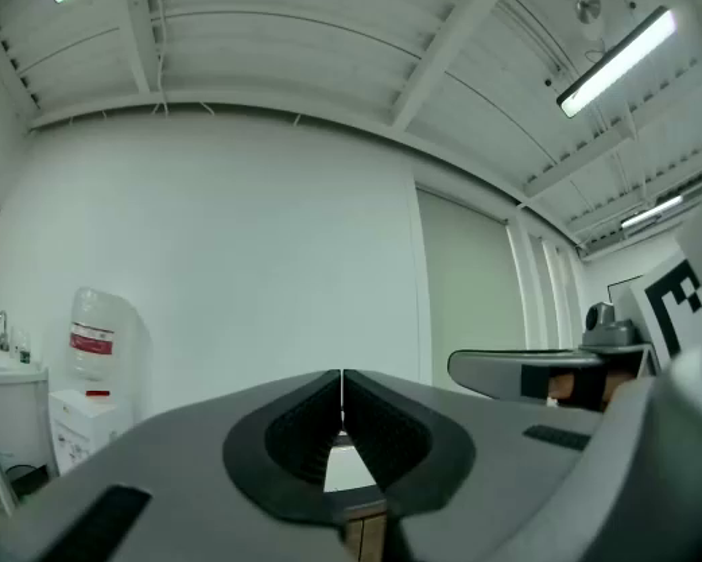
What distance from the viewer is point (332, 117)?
1193mm

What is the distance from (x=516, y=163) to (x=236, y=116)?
266.3 centimetres

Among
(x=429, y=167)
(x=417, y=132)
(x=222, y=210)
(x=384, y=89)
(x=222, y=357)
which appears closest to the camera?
(x=222, y=357)

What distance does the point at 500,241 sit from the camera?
1909 millimetres

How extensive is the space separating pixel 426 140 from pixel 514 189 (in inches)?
48.53

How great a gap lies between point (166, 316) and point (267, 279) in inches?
20.38

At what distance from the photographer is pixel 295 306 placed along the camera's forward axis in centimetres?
93.8

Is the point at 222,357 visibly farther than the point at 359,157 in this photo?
No

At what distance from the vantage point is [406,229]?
126.7 cm

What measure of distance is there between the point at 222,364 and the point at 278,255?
57.4 centimetres

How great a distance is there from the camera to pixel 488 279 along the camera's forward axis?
166.5cm

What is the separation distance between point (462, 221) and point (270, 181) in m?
1.691

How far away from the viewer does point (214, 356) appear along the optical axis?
0.768 m

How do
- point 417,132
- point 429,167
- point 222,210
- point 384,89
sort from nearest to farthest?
point 222,210 < point 384,89 < point 417,132 < point 429,167

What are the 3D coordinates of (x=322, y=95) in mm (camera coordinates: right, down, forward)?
(-194, -1353, 1142)

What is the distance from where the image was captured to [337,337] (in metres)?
0.963

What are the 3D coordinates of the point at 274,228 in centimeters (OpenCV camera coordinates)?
(-40.1, -27.4, 99.8)

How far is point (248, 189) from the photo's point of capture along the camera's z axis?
1.005 m

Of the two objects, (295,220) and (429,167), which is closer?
(295,220)

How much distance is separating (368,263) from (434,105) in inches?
54.44

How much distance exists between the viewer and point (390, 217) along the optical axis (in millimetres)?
1252

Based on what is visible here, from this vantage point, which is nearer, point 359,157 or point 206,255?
point 206,255

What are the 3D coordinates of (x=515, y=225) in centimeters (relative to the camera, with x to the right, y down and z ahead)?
(193.3, -62.6, 197.7)
